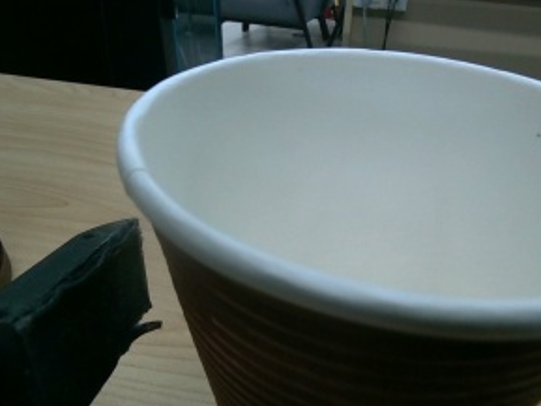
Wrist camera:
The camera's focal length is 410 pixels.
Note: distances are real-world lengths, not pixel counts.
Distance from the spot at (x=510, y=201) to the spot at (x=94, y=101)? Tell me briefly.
roughly 372mm
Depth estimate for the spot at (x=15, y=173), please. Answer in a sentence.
I'd estimate 272mm.
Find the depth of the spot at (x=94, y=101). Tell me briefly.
Estimated at 381mm.
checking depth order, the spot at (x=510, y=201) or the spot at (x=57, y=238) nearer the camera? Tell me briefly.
the spot at (x=510, y=201)
